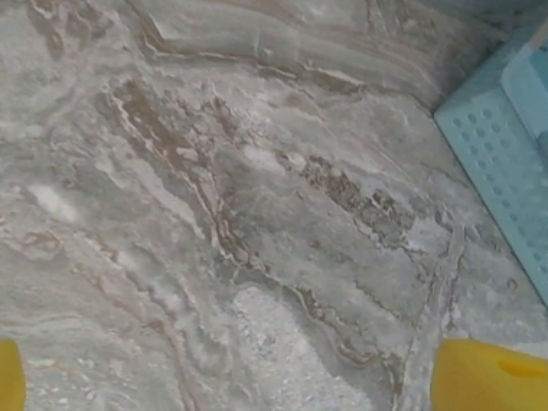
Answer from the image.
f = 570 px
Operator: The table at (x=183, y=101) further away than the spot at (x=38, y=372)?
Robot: yes
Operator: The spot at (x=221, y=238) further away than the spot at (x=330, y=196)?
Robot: no
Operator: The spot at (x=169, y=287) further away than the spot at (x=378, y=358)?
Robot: no
